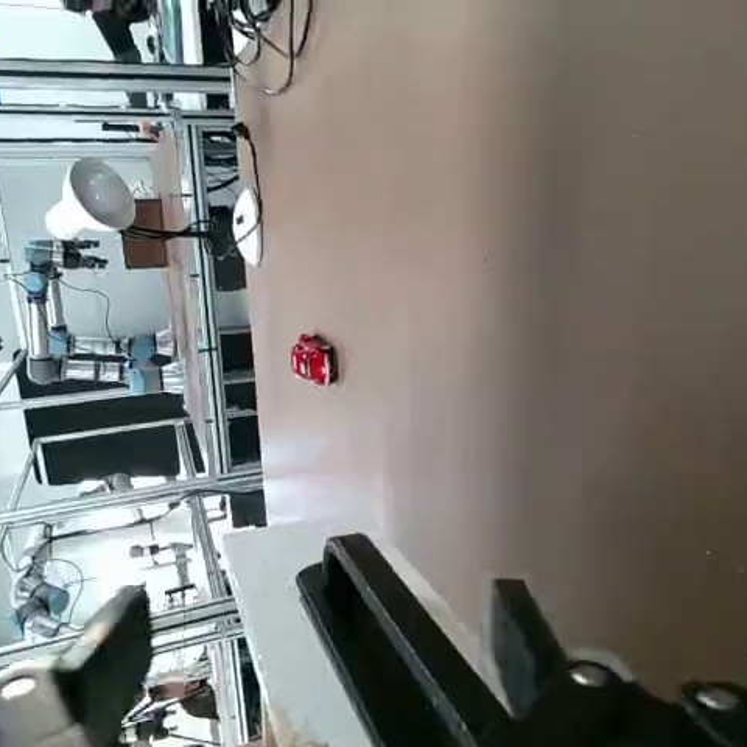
the black bar handle at 399,638 left-right offset from the jaws = 2.0 centimetres to the right
axial distance tip to the black bar handle at 399,638 = 1.9 centimetres
the black bar handle at 399,638 vertical offset from gripper line, end-effector frame = 2.5 centimetres down
